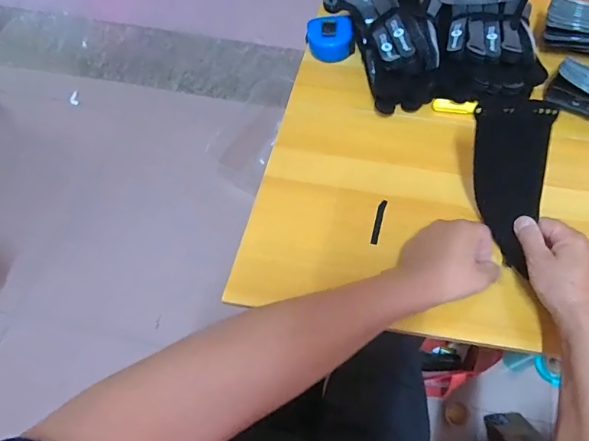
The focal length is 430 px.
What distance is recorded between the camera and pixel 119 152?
125.3 cm

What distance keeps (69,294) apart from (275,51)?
877 millimetres

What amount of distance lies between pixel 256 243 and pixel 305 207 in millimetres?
71

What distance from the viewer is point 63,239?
1.202 meters

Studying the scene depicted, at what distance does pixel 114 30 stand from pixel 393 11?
48.26 inches

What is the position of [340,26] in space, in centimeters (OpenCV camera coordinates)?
(7.2, -28.7, 62.9)

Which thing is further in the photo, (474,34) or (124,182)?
(124,182)

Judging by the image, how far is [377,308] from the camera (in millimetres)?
354

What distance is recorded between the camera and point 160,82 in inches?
54.05

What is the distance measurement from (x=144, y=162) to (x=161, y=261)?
272mm

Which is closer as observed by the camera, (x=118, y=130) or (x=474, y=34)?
(x=474, y=34)

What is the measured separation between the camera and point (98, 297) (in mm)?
1141

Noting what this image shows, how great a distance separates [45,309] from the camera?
3.787 ft

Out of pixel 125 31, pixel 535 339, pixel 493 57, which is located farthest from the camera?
pixel 125 31

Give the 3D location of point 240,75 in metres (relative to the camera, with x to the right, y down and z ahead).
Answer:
(-0.151, -0.444, 1.364)

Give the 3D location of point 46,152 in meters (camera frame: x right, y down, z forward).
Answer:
(-0.648, -0.185, 1.313)

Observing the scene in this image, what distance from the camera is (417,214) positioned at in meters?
0.511

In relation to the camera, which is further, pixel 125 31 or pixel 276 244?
pixel 125 31

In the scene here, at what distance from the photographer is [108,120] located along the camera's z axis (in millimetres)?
1296

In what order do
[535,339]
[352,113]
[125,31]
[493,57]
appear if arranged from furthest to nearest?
[125,31]
[352,113]
[493,57]
[535,339]

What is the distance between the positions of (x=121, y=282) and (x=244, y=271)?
2.407 ft

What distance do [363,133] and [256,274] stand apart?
24.4cm

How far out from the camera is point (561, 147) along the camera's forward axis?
1.661ft
